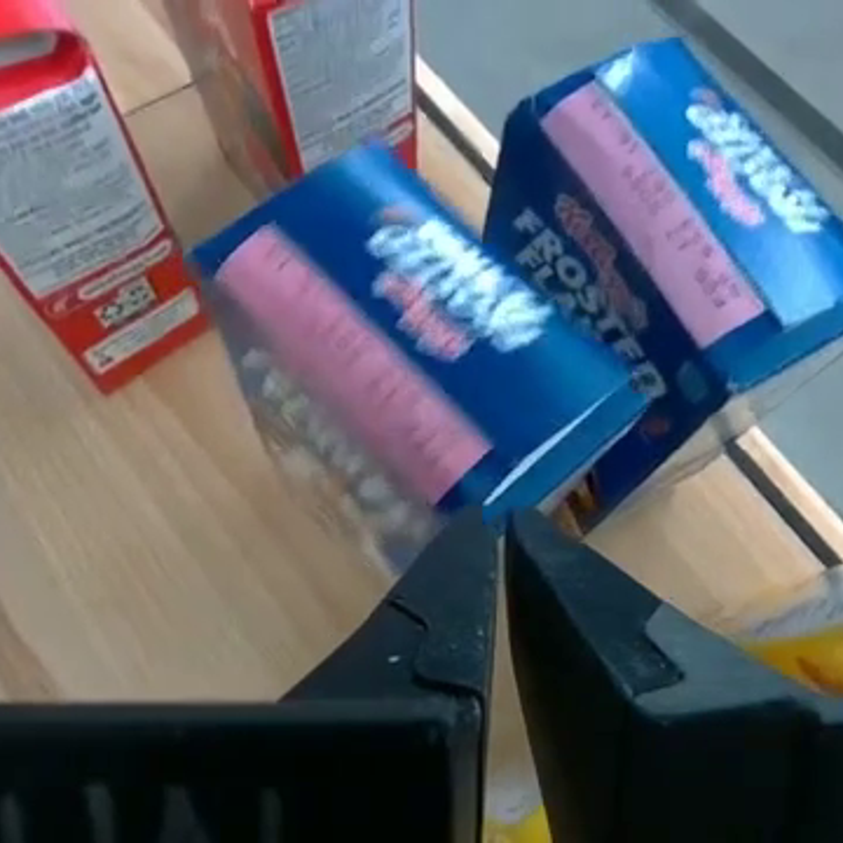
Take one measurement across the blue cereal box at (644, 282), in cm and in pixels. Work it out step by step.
Actual size ≈ 7.1 cm
Edge pixels: (510, 114), (741, 404)
Apparent size = √((741 − 510)² + (404 − 114)²) = 371 px
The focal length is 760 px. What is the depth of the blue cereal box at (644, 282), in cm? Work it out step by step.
Distance from the camera = focal length × actual size / apparent size = 760 × 7.1 / 371 = 14.5 cm
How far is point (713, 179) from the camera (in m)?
0.135
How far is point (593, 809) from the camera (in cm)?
6.6
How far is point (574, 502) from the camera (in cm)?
21.1
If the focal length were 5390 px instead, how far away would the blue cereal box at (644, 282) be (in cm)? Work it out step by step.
Distance from the camera = focal length × actual size / apparent size = 5390 × 7.1 / 371 = 103.2 cm
